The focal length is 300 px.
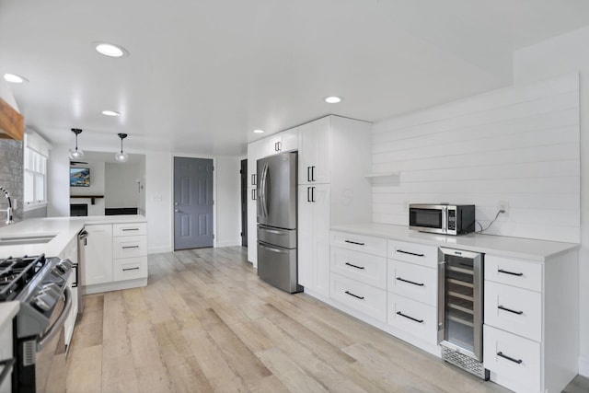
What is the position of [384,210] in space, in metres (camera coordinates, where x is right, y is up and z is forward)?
(1.02, -0.16, 3.45)

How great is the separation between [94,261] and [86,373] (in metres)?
1.92

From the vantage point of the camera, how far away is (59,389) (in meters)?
1.39

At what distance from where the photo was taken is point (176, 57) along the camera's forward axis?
189cm

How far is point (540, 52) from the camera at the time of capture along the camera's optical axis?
2.07m

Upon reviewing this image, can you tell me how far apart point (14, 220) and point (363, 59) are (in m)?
4.08

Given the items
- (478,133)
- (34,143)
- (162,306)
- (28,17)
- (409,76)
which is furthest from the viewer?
(34,143)

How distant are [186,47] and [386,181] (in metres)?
2.44

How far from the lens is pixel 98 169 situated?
8.40 meters

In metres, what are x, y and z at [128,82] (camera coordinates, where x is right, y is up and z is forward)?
(-1.25, 0.86, 2.29)

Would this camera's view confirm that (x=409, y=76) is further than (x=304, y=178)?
No

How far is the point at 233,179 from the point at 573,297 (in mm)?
5955

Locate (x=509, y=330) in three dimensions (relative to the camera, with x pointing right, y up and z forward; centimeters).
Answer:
(128, -80, 181)

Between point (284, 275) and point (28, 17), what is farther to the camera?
point (284, 275)

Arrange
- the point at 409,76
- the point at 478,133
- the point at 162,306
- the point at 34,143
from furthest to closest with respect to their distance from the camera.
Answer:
the point at 34,143 > the point at 162,306 > the point at 478,133 > the point at 409,76

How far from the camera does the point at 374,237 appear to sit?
8.84ft

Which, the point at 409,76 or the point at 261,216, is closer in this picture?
the point at 409,76

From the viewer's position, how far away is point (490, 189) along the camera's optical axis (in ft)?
8.29

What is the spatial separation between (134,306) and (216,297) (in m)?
0.85

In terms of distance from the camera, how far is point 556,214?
2.13m

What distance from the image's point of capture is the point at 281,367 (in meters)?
2.11

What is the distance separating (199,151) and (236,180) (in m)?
1.19

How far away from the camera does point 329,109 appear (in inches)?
119
